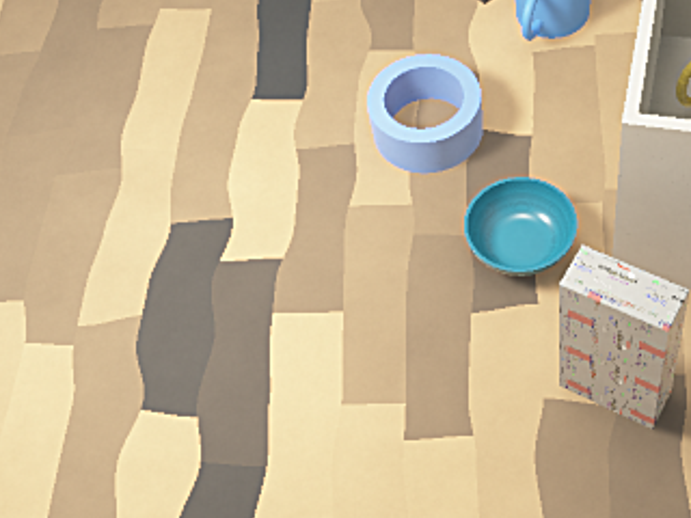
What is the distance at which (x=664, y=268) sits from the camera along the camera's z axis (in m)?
1.001

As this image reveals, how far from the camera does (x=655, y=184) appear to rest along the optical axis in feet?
2.966

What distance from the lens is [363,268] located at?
1079 mm

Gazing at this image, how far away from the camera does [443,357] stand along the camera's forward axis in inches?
40.16

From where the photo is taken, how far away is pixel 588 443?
95.9 centimetres

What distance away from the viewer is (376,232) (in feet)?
3.602
